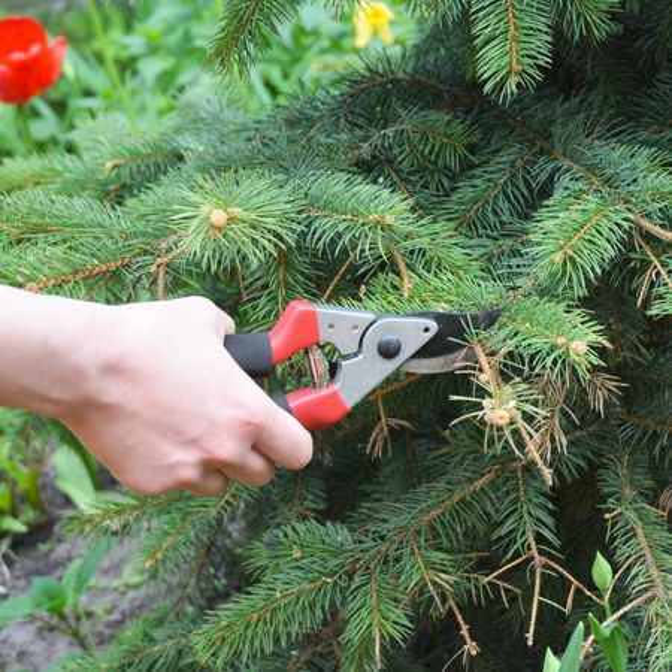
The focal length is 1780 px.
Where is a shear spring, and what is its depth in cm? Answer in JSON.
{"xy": [317, 366], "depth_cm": 91.4}
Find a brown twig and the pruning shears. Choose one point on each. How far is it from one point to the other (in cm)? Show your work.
Brown twig: at (79, 275), depth ≈ 95.8 cm
Pruning shears: at (356, 351), depth ≈ 91.1 cm
Difference in the image plane ≈ 15.4 cm
Depth difference = 95.8 − 91.1 = 4.7 cm
Total distance = √(difference in the image plane² + depth difference²) = √(15.4² + 4.7²) = 16.1 cm
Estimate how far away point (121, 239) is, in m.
0.989
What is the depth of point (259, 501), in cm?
113.2
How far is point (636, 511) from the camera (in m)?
0.966
